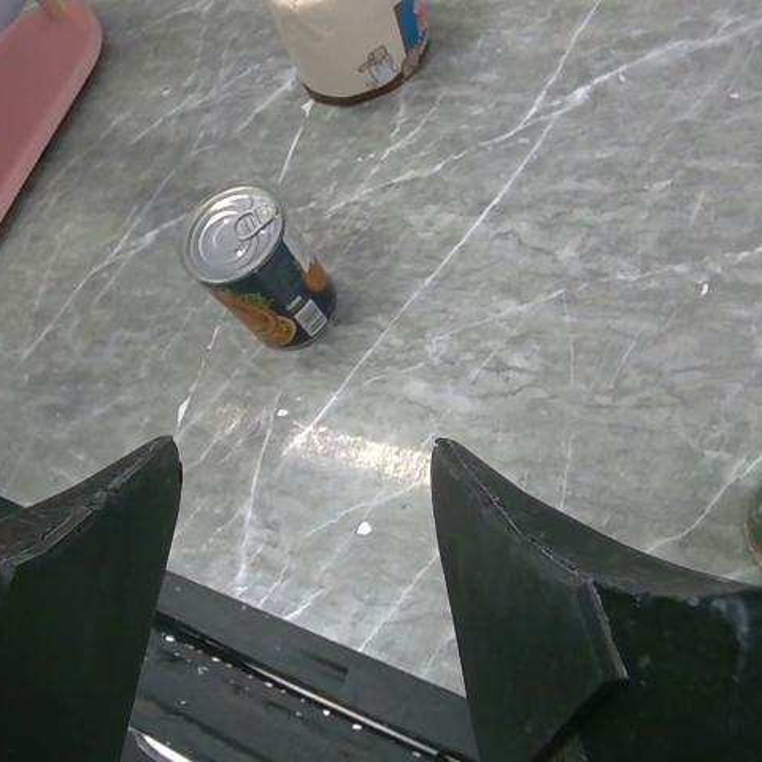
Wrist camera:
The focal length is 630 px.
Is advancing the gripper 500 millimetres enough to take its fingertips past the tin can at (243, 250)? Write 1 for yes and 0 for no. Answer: 1
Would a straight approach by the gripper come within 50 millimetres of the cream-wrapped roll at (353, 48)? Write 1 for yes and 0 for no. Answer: 0
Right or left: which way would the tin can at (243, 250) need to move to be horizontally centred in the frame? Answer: right
